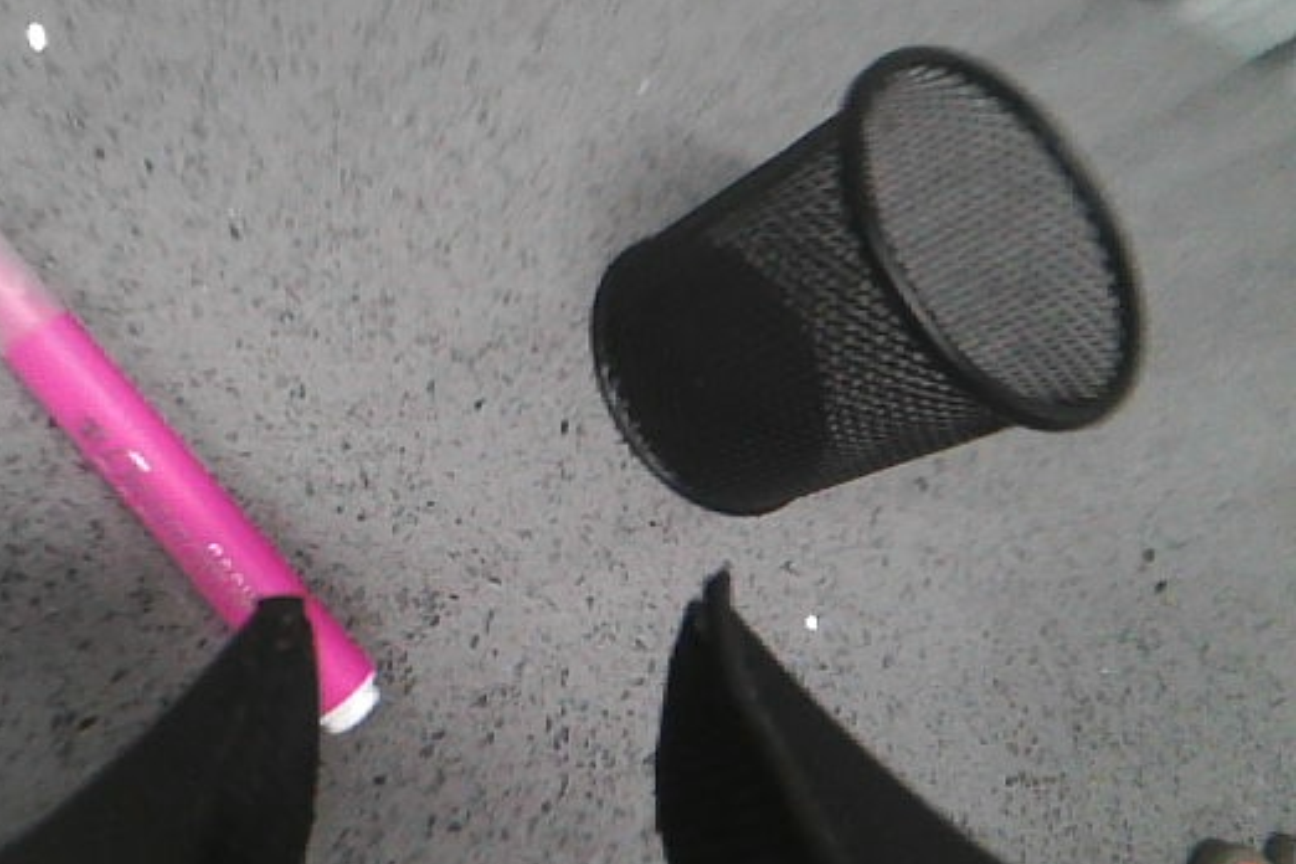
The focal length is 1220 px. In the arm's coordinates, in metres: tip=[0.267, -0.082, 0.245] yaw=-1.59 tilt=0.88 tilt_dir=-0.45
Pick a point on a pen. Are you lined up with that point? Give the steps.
Pen: at (117, 430)
Spot straight below the gripper: (136, 776)
Gap right in the picture ≈ -0.016 m
Gap up in the picture ≈ 0.061 m
Picture right, in the arm's axes = (cos(yaw), sin(yaw)) = (cos(-1.59), sin(-1.59)) = (-0.019, -1.000)
Picture up, in the arm's axes = (-sin(yaw), cos(yaw)) = (1.000, -0.019)
Move = gap right · picture right + gap up · picture up = -0.016 · (-0.019, -1.000) + 0.061 · (1.000, -0.019) = (0.061, 0.015) m
Goal = tip + move = (0.267, -0.082) + (0.061, 0.015) = (0.328, -0.067) m
Length of the move = √(0.061² + 0.015²) = 0.063 m
Lined up (within 0.02 m)? 0.063 ≥ 0.02, so no
